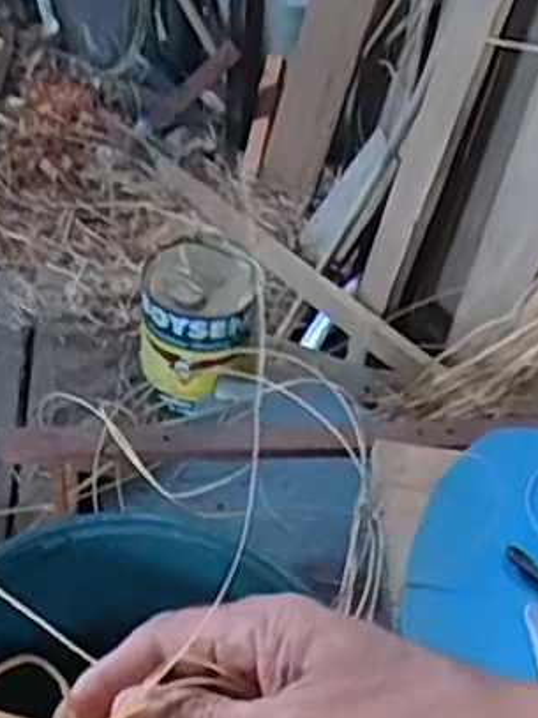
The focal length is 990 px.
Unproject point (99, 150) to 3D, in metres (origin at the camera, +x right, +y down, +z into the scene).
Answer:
(-0.402, -0.490, 2.360)

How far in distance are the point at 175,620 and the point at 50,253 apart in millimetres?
1666

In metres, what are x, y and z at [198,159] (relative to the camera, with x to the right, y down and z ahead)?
(-0.164, -0.454, 2.297)

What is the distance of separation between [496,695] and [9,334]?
1.310 m

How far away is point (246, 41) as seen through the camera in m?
2.315

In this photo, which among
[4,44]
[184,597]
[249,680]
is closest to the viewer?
[249,680]

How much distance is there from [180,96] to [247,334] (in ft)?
4.679

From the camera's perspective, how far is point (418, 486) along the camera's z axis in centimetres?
81.1

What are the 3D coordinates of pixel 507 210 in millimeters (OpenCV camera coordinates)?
(357, -221, 1535)

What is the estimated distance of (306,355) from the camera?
5.144ft

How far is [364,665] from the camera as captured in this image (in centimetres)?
30.8

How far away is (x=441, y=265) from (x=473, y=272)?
0.053 m

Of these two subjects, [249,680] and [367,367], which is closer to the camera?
[249,680]

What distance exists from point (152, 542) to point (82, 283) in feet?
3.205

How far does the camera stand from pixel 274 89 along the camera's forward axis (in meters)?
2.297

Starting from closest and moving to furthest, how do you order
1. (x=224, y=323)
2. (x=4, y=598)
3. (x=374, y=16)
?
(x=4, y=598) < (x=224, y=323) < (x=374, y=16)

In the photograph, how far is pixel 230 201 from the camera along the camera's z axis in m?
2.018

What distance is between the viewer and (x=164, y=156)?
7.530ft

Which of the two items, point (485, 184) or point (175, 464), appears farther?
point (485, 184)

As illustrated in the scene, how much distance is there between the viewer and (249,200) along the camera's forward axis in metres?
2.015

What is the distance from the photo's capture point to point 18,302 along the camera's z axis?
1.591 m

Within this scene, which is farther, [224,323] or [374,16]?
[374,16]

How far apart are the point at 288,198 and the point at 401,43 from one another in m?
0.379
